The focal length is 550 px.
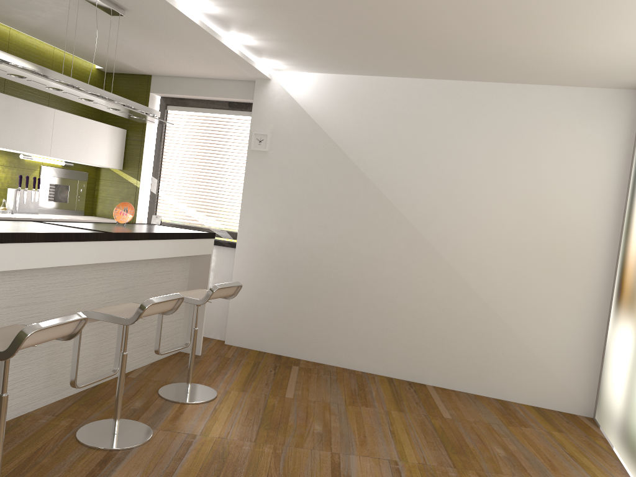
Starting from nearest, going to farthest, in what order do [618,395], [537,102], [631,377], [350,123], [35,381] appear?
[35,381], [631,377], [618,395], [537,102], [350,123]

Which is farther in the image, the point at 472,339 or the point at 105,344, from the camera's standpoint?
the point at 472,339

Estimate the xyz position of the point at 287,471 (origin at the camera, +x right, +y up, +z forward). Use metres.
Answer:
(-0.17, -1.28, 3.03)

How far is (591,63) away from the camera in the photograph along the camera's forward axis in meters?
4.00

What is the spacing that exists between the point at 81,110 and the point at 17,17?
144 cm

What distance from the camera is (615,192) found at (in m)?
4.57

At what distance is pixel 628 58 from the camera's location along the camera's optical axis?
3.82 m

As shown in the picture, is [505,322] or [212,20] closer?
[212,20]

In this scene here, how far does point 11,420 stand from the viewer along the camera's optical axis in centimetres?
323

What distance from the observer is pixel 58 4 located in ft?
12.8

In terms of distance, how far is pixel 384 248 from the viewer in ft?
16.8

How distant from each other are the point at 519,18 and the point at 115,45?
133 inches

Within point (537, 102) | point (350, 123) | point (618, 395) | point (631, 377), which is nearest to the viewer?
point (631, 377)

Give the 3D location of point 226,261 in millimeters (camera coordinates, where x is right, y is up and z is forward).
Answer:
(-943, -240, 5671)

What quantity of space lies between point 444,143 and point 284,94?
5.30 feet

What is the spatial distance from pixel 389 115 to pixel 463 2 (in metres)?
1.88

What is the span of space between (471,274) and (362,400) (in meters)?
1.49

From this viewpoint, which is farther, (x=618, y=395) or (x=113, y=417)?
(x=618, y=395)

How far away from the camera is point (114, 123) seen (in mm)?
6016

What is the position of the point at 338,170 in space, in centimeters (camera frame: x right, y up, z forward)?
(20, 64, 522)

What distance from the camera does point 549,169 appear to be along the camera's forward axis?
4.71 m

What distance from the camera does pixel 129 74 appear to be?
5.96 m

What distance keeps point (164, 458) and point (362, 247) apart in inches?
108
